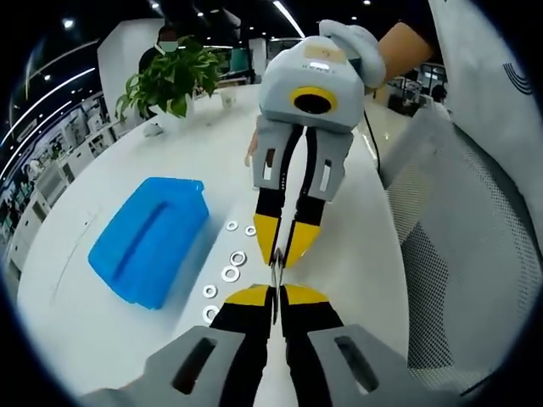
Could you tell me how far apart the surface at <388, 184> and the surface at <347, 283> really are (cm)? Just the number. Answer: 22.7
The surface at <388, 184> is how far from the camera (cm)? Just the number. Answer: 29.3
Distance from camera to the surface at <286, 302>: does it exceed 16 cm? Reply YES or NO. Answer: NO
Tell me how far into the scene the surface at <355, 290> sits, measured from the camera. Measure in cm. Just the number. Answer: 15.7
